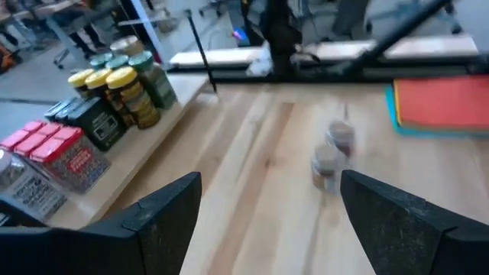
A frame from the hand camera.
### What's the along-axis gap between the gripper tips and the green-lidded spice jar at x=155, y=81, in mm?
370mm

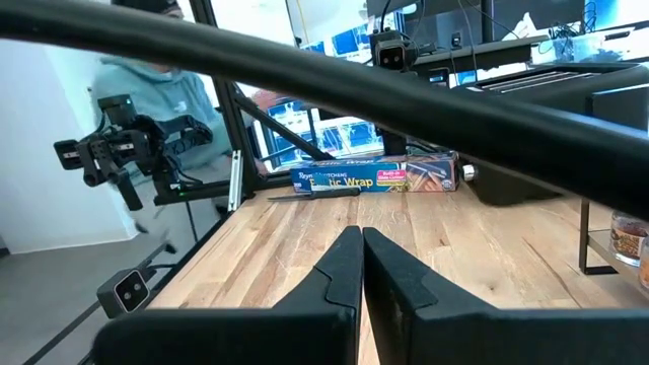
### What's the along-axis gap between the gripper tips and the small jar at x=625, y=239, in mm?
148mm

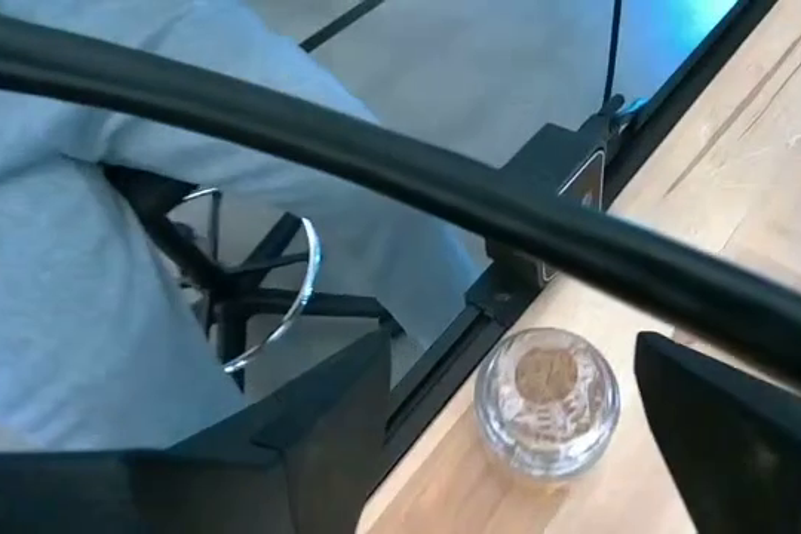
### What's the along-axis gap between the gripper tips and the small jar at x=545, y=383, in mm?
59mm

